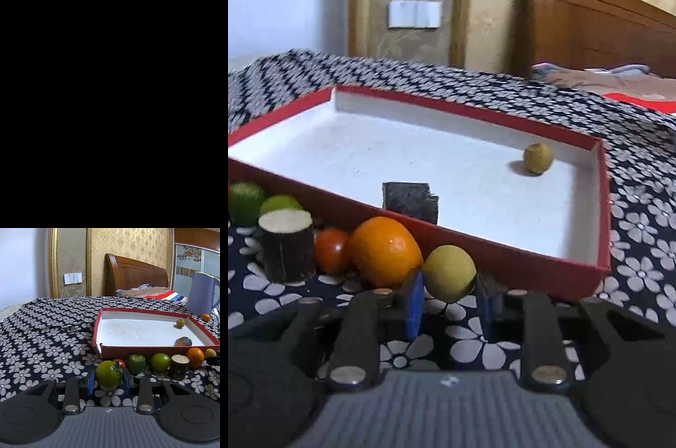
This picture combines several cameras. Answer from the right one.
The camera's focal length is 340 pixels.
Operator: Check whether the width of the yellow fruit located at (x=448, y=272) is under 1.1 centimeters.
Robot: no
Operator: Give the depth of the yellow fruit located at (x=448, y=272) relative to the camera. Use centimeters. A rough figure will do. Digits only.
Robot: 14
